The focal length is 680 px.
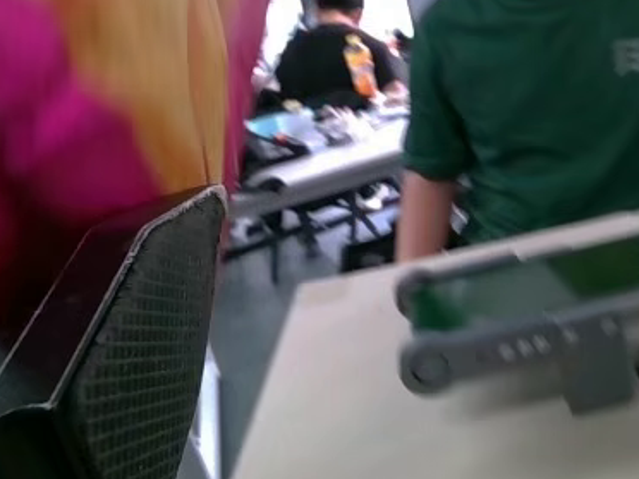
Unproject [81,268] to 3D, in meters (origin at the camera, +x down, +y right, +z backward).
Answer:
(0.003, -0.024, -0.072)

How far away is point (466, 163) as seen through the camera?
940mm

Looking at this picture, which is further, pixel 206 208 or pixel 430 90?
pixel 430 90

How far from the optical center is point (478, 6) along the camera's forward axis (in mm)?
832

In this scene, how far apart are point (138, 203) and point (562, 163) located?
2.769 ft

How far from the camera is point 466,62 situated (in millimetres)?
847

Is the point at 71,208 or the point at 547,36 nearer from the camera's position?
the point at 71,208

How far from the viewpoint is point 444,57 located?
0.865 meters

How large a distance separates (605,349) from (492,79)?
0.506 metres

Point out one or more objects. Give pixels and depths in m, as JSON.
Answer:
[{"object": "person", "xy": [598, 88], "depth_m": 0.803}]

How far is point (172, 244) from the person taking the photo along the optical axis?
0.265 feet

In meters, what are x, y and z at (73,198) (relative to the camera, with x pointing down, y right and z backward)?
(-0.005, -0.029, -0.084)

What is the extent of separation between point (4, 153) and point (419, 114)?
34.29 inches

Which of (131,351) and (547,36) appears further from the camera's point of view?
(547,36)

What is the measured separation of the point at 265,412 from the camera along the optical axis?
1.861 ft

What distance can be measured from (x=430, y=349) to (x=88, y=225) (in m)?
0.349

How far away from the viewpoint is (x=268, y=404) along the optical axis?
578mm

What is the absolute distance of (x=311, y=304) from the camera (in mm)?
805
